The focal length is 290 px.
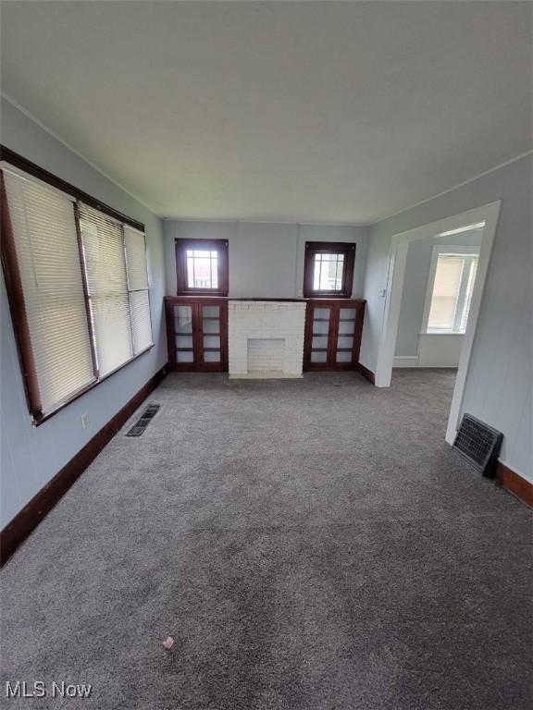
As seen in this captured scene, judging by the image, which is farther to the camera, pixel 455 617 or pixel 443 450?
pixel 443 450

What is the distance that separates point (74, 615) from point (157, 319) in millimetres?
3646

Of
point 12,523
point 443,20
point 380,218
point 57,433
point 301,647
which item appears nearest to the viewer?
point 443,20

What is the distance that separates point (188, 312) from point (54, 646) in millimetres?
4112

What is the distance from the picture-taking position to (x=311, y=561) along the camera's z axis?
65.6 inches

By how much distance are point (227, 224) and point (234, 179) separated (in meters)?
2.06

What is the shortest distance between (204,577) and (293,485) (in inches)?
36.8

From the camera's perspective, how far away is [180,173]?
263 centimetres

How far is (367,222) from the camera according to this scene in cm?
464

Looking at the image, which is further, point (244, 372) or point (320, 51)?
point (244, 372)

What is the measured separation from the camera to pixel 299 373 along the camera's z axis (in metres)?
5.06

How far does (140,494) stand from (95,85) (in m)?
2.50

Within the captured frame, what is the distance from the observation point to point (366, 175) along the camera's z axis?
2.58m

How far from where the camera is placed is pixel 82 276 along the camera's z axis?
7.72ft

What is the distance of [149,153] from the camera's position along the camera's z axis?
2.24m

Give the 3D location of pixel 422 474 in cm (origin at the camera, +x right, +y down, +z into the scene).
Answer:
(132, 102, 246)

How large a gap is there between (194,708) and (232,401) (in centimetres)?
292

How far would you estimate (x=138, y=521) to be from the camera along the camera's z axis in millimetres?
1915

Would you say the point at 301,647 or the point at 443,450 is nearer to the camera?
the point at 301,647

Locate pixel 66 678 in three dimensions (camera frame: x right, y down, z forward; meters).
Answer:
(-0.79, 1.28, 1.15)

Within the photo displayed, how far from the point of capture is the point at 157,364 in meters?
4.44

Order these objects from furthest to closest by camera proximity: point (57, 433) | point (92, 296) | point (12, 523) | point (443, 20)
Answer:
1. point (92, 296)
2. point (57, 433)
3. point (12, 523)
4. point (443, 20)

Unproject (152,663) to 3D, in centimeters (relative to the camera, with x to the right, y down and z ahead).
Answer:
(-47, 128, 120)
